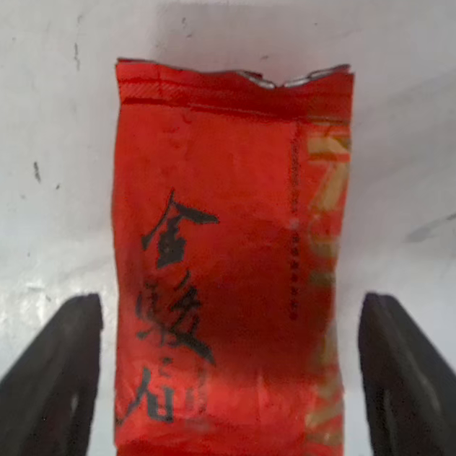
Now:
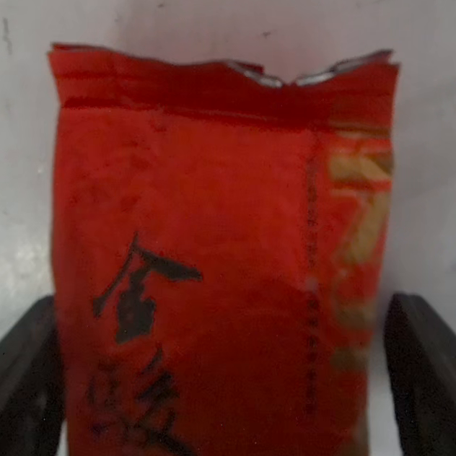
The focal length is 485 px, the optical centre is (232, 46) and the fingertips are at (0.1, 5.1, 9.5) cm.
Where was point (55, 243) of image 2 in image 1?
[115, 199]
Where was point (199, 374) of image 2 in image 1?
[215, 290]
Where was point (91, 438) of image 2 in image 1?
[136, 342]
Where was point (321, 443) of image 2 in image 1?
[301, 342]
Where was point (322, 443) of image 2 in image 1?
[302, 342]
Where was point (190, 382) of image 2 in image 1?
[208, 296]
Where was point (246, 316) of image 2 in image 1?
[248, 248]
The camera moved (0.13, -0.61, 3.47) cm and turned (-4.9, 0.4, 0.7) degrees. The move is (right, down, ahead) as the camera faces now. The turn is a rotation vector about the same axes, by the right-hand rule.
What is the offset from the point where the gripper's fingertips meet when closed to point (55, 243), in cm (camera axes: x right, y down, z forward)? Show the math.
Match in image 1: (115, 199)
Lens distortion: small
Corrected for the turn = (115, 199) rotated by (4.9, -0.4, -0.7) degrees = (116, 156)
Parallax in y = 156 - 243 = -87 px
Pixels from centre = 156 - 46 = 110 px
Depth = (focal length * move down - pixels from centre * move ahead) / parallax = (485 * (-0.61) - 110 * 3.47) / (-87) = (-295.85 - 381.7) / (-87) = -677.55 / (-87) = 7.8 cm
Right of the camera ≈ -2.8 cm
Down from the camera ≈ 2.9 cm
From the fingertips = (right, down, depth) - fingertips = (-2.8, 2.9, 7.8) - (0.1, 5.1, 9.5) = (-2.9, -2.2, -1.7) cm
Between the fingers? no
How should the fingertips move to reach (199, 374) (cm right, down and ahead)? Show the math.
Match in image 1: (215, 290)
Lens distortion: small
Corrected for the turn = (215, 290) rotated by (4.9, -0.4, -0.7) degrees = (215, 240)
Parallax in y = 240 - 374 = -134 px
Pixels from centre = 240 - 46 = 194 px
Depth = (focal length * move down - pixels from centre * move ahead) / parallax = (485 * (-0.61) - 194 * 3.47) / (-134) = (-295.85 - 673.18) / (-134) = -969.03 / (-134) = 7.2 cm
Right of the camera ≈ -0.5 cm
Down from the camera ≈ 4.6 cm
From the fingertips = (right, down, depth) - fingertips = (-0.5, 4.6, 7.2) - (0.1, 5.1, 9.5) = (-0.6, -0.5, -2.3) cm
Between the fingers? maybe
